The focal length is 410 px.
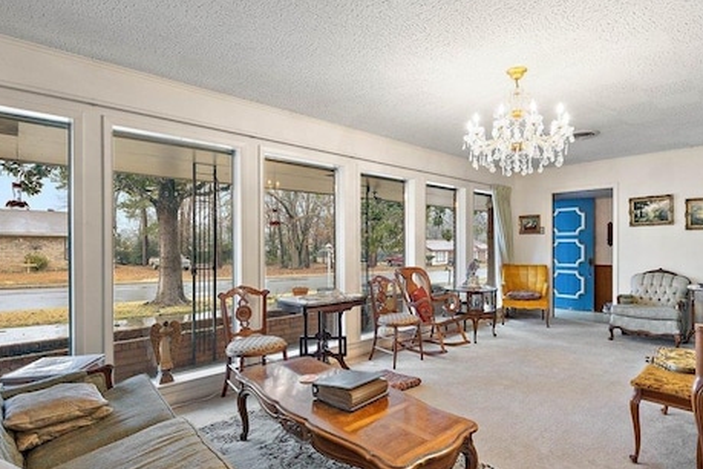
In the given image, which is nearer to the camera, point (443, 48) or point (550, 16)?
point (550, 16)

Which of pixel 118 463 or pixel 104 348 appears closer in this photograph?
pixel 118 463

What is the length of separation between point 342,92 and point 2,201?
101 inches

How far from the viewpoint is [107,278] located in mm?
3239

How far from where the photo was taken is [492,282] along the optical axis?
6.85 m

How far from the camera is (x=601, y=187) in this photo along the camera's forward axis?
603 centimetres

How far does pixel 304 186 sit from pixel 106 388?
107 inches

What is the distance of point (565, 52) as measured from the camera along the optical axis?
2727mm

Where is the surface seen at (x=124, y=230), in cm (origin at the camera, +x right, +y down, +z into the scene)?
(-178, -2, 348)

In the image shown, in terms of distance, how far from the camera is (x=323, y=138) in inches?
179

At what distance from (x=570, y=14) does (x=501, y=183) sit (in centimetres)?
471

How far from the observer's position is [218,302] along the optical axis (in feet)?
12.9

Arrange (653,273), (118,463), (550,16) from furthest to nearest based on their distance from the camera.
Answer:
(653,273), (550,16), (118,463)

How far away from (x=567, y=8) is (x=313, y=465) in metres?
2.93

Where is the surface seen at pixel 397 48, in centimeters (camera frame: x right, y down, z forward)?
(32, -123, 279)

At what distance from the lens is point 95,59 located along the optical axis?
320 cm

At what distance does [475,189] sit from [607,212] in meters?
3.02

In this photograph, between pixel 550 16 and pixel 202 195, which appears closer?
pixel 550 16

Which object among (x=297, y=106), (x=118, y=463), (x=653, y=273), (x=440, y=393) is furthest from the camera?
(x=653, y=273)

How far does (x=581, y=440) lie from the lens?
2432mm

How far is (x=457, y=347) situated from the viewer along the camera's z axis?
4947 mm

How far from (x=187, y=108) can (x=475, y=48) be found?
2.38 metres

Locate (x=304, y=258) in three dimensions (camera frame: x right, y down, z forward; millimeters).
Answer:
(-494, 273, 4564)
